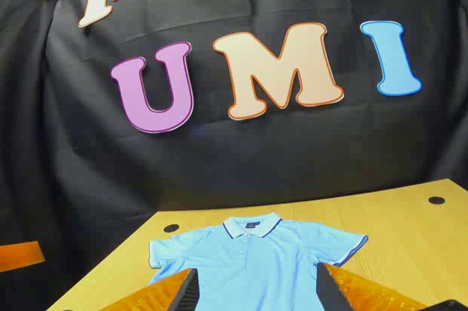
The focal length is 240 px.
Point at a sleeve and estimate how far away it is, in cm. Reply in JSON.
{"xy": [332, 243], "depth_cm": 53.2}
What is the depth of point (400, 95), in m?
0.666
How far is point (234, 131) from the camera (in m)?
0.750
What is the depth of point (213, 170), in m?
0.799
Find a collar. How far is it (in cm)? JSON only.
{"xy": [234, 224], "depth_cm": 71.6}
